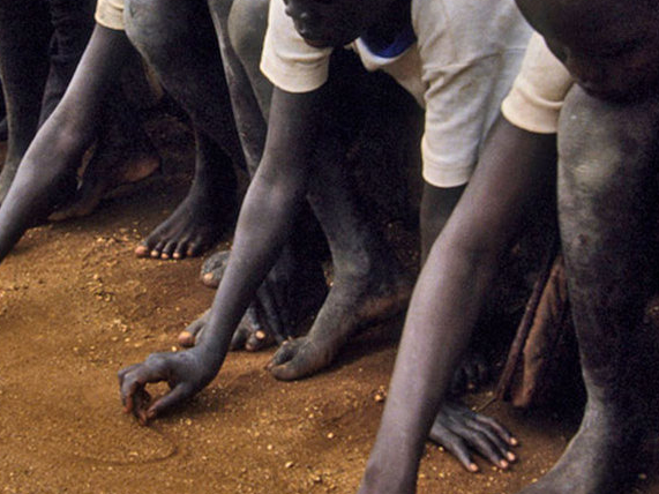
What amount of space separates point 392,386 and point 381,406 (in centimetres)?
48

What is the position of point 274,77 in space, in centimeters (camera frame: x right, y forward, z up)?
(-10, 194, 29)

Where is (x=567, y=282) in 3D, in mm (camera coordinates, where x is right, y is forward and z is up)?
(382, 1824, -57)

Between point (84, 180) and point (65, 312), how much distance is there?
2.14 feet

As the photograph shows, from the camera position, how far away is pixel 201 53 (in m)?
2.40

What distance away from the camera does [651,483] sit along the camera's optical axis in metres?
1.76

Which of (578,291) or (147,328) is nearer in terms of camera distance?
(578,291)

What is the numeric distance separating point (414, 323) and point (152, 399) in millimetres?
634

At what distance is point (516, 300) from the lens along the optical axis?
7.19 ft

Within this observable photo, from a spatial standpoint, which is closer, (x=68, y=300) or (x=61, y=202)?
(x=68, y=300)

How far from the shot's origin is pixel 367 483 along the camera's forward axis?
1467 millimetres

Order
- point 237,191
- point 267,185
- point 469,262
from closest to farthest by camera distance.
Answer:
point 469,262 → point 267,185 → point 237,191

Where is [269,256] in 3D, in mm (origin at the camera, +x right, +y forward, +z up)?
(-108, 2001, -18)

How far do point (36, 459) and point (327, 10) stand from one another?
89 centimetres

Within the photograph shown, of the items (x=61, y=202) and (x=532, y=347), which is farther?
(x=61, y=202)

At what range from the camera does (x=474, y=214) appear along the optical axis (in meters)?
1.64

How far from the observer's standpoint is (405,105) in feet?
7.33

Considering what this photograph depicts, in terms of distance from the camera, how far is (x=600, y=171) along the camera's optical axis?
5.11 feet

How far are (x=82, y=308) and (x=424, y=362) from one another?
1113 millimetres

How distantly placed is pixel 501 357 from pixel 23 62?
1.56m

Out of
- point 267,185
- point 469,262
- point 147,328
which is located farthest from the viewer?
point 147,328

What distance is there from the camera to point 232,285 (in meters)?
1.99

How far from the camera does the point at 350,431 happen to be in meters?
1.94
